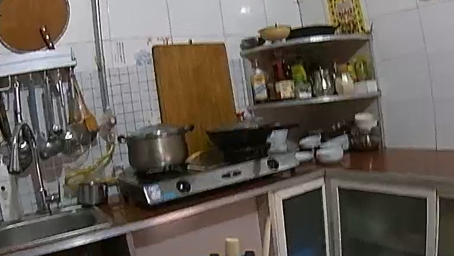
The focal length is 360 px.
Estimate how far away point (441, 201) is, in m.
1.14
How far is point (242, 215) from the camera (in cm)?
143.1
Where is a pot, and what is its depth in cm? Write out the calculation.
Location: (154, 149)
Endpoints: (155, 125), (160, 170)
Apparent span = √((160 − 155)² + (170 − 125)²) = 45 px
Physical span ≈ 17.3 cm
Depth = focal length × physical span / apparent span = 360 × 17.3 / 45 = 138.4 cm
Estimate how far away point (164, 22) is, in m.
1.77
